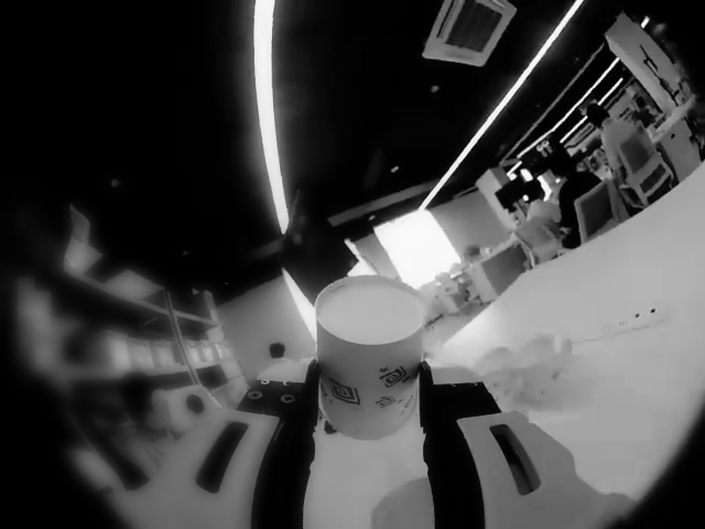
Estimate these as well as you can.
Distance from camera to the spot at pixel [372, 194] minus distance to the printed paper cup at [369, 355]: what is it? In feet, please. 13.7 feet.
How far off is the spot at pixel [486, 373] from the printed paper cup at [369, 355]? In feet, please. 1.0 feet.
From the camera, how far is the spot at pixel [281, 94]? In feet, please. 5.2 feet.
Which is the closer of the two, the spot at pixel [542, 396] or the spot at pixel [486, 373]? The spot at pixel [542, 396].
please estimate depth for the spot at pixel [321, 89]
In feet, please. 5.7 feet.
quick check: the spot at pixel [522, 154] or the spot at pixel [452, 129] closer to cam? The spot at pixel [522, 154].
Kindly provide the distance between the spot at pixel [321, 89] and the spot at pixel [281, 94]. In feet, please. 1.3 feet.
